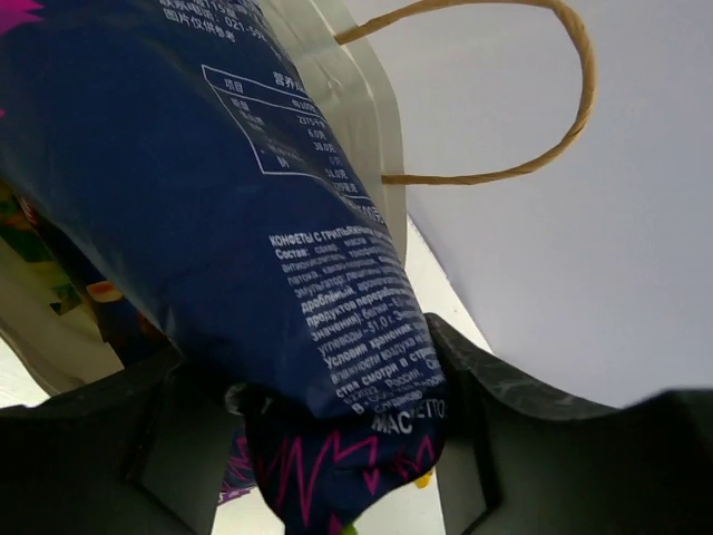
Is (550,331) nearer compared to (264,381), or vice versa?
(264,381)

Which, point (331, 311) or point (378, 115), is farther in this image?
point (378, 115)

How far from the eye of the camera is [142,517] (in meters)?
0.069

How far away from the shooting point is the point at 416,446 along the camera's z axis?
0.276 ft

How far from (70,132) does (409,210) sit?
0.586m

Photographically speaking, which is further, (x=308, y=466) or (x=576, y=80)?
(x=576, y=80)

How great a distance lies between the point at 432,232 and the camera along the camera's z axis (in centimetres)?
66.6

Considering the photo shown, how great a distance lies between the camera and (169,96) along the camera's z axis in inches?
3.63

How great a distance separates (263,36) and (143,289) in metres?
0.089

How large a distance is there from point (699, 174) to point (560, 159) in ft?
0.369

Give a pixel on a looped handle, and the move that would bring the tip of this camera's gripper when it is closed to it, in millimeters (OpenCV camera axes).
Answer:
[587,90], offset (98, -87, 17)

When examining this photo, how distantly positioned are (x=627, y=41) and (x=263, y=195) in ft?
1.157

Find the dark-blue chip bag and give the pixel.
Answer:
[224,201]

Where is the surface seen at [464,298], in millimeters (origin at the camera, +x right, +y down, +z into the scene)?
(206, 47, 778)

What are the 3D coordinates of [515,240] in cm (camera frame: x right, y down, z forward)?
(22.0, -4.2, 57.4)

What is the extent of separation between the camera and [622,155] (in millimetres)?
394

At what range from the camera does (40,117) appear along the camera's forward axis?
8.8 cm

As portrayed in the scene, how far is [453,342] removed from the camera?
109 mm

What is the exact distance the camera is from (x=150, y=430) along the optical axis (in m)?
0.065
